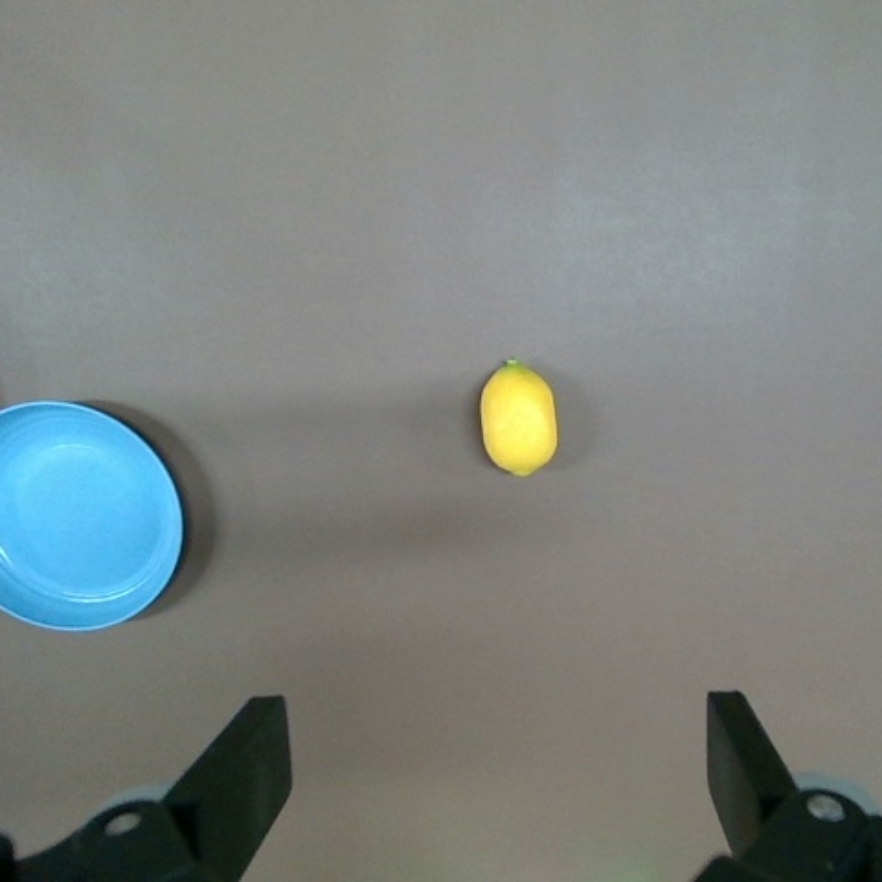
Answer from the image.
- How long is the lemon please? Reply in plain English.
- 8.9 centimetres.
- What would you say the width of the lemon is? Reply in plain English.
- Just about 5.7 centimetres.
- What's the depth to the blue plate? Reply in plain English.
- Somewhere near 59.6 centimetres.
